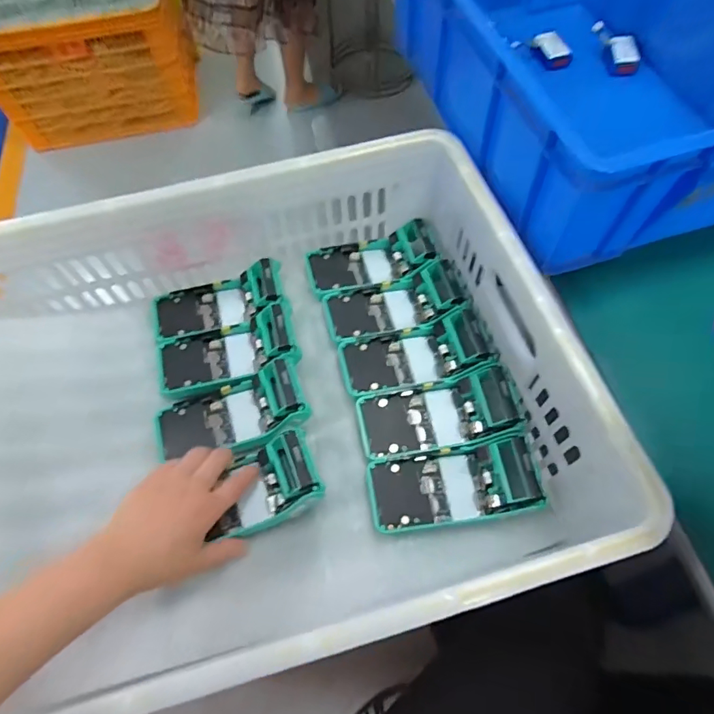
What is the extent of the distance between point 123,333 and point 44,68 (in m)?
1.736

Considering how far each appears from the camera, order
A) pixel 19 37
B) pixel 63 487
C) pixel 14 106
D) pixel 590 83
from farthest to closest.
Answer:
1. pixel 14 106
2. pixel 19 37
3. pixel 590 83
4. pixel 63 487

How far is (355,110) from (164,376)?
1.688 m

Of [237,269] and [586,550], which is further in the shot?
[237,269]

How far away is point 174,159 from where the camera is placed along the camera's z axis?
2082 millimetres

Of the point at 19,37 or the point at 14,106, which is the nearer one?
the point at 19,37

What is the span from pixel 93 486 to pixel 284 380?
10.27 inches

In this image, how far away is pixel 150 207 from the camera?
48.8cm

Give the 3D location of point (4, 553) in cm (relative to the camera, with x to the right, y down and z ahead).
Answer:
(-36.3, 20.3, 47.4)

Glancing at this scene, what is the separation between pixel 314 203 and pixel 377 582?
0.422 metres

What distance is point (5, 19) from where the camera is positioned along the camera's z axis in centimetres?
156.5

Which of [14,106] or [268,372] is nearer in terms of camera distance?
[268,372]

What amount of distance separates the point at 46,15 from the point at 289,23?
83.7cm

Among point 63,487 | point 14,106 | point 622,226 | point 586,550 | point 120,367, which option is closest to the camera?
point 586,550

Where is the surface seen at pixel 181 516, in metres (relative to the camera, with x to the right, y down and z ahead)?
(-0.154, 0.140, 0.403)

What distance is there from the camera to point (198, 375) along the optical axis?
566mm

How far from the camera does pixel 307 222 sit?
572 mm

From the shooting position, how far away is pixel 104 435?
1.835ft

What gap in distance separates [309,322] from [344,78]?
1922mm

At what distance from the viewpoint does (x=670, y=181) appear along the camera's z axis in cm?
41.6

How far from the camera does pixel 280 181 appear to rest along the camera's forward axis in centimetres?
50.8

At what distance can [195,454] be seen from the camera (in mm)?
451

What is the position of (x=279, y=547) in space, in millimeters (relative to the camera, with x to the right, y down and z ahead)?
(-81, 198, 478)
